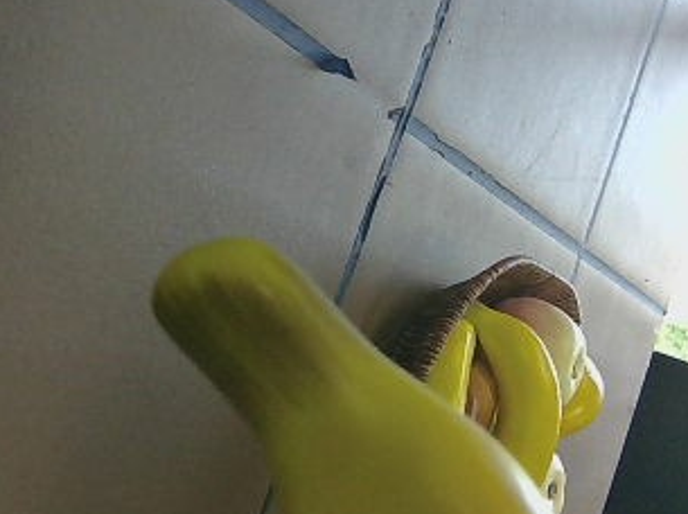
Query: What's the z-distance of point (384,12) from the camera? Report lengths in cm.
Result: Point (384,12) sits about 54.8 centimeters away.
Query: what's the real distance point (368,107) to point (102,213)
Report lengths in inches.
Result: About 7.6 inches.
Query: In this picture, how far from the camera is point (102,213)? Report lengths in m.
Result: 0.416 meters or so.
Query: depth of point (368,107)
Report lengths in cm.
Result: That's 56.2 centimeters.
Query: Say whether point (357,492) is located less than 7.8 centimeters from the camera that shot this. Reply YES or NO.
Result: NO
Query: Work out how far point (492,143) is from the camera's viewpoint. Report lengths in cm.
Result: Close to 71.4 centimeters.
